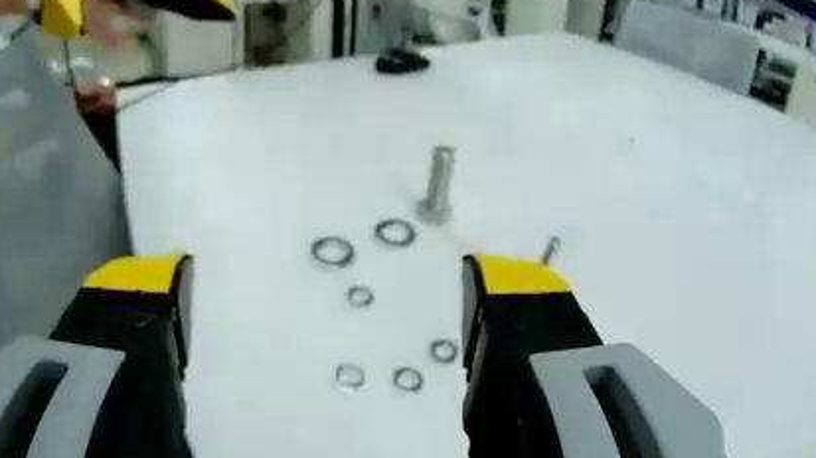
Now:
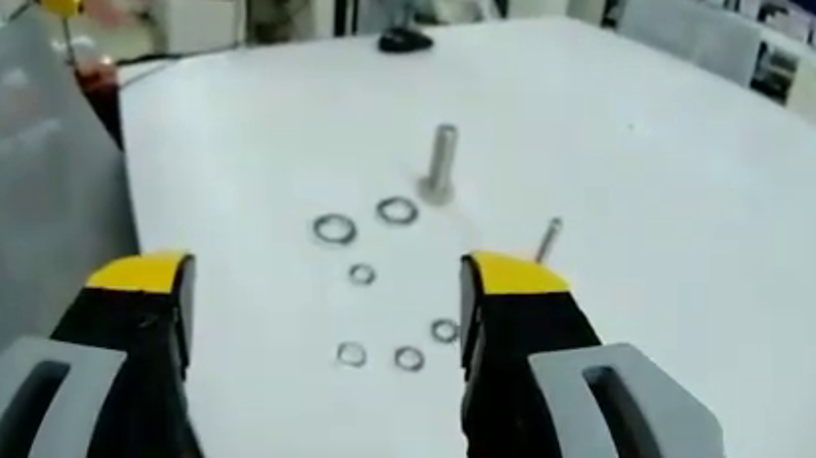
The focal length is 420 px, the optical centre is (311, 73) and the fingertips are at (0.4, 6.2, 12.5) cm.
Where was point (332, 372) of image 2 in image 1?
[329, 393]
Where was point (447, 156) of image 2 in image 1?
[444, 178]
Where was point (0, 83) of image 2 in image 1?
[0, 104]
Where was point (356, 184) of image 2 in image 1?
[354, 206]
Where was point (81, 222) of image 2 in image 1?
[78, 244]
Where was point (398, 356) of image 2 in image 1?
[396, 377]
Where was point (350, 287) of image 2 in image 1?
[348, 309]
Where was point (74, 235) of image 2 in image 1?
[71, 258]
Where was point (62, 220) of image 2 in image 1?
[59, 242]
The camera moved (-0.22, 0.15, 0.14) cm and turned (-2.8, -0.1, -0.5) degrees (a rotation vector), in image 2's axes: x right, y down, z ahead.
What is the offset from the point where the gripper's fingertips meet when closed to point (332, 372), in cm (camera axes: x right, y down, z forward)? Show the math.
Same point in image 1: (329, 393)
Lens distortion: too large to triangulate
Estimated depth ≈ 19.1 cm
Right of the camera ≈ 1.1 cm
Down from the camera ≈ 16.7 cm
Offset = (right, down, depth) - fingertips = (1.1, 16.7, 19.1) - (0.4, 6.2, 12.5) = (0.7, 10.5, 6.6) cm
Between the fingers? no
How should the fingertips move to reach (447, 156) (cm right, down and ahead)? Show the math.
Same point in image 1: (444, 178)
Lens distortion: small
Corrected for the turn = (444, 178) rotated by (2.8, 0.1, 0.5) degrees = (443, 158)
Disparity in x = 443 - 447 = -4 px, too small to triangulate
Estimated depth ≈ 32.7 cm
Right of the camera ≈ 11.1 cm
Down from the camera ≈ 6.8 cm
Offset = (right, down, depth) - fingertips = (11.1, 6.8, 32.7) - (0.4, 6.2, 12.5) = (10.7, 0.6, 20.2) cm
Between the fingers? no
